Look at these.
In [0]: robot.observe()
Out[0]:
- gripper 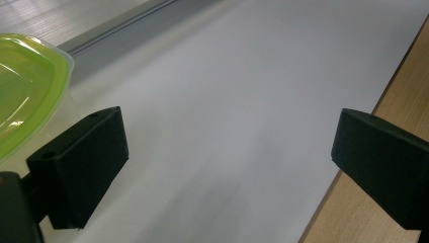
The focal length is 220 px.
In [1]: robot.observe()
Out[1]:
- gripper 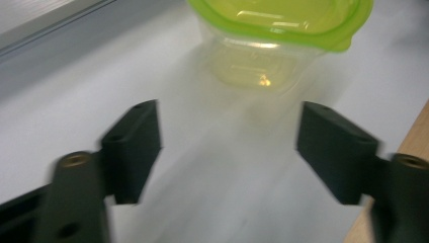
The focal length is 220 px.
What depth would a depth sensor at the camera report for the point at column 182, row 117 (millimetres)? 149mm
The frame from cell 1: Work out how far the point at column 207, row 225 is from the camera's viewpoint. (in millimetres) 119mm
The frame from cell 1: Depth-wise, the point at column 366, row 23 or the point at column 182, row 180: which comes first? the point at column 182, row 180
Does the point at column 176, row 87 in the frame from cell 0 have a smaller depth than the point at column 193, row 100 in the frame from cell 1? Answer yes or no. no
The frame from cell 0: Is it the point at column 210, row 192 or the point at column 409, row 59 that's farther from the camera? the point at column 409, row 59
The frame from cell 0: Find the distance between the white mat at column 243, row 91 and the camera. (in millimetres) 189mm
